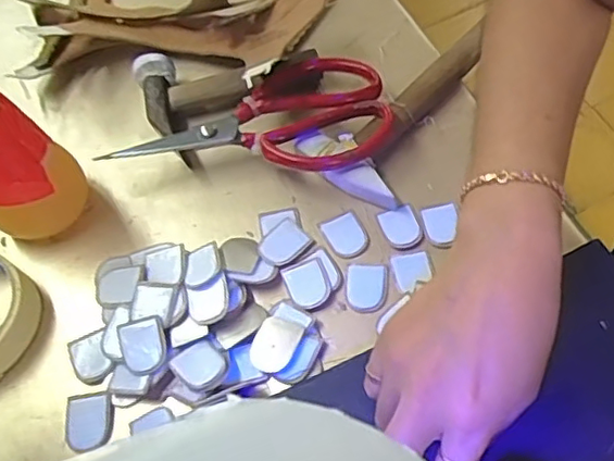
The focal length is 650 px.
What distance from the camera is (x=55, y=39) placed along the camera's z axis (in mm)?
514

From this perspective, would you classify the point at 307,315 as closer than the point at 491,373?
No

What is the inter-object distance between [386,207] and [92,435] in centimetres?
22.4

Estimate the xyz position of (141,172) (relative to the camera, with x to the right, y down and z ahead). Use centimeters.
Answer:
(-11.5, -4.1, 48.2)

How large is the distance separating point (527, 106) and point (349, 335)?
173mm

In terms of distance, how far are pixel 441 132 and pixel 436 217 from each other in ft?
0.238

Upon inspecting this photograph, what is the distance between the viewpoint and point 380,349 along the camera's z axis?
0.320m

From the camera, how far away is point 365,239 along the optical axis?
0.424 meters

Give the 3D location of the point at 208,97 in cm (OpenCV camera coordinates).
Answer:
(-7.0, -9.8, 49.1)

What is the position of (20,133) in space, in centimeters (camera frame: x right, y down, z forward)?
(-16.8, -5.8, 41.4)

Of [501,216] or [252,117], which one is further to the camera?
[252,117]

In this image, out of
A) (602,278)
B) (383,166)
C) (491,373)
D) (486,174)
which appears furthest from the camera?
(383,166)

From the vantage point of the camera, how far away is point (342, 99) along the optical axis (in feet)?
1.484

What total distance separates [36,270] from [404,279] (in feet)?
0.805

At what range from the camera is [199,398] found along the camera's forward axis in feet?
1.239

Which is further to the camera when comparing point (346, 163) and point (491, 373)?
point (346, 163)

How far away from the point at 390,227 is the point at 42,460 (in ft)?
0.808

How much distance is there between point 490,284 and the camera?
28.9 centimetres

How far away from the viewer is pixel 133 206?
0.471 m

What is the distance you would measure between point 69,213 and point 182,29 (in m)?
0.172

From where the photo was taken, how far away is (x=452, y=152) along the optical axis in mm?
451

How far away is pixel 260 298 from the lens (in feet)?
1.367

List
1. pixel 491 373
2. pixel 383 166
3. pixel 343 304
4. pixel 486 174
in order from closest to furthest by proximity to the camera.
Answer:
pixel 491 373 < pixel 486 174 < pixel 343 304 < pixel 383 166
